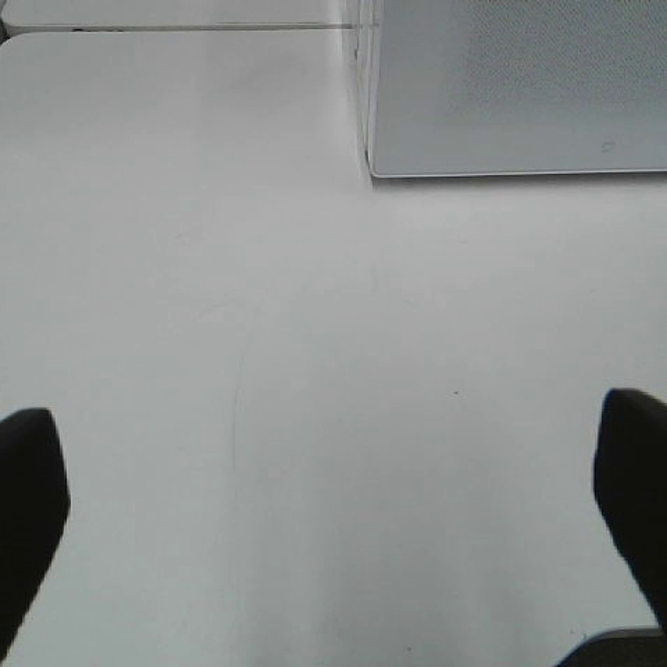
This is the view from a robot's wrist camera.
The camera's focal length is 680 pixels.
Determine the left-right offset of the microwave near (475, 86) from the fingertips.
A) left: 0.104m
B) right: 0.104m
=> B) right: 0.104m
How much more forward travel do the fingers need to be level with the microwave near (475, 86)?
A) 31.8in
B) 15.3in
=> B) 15.3in
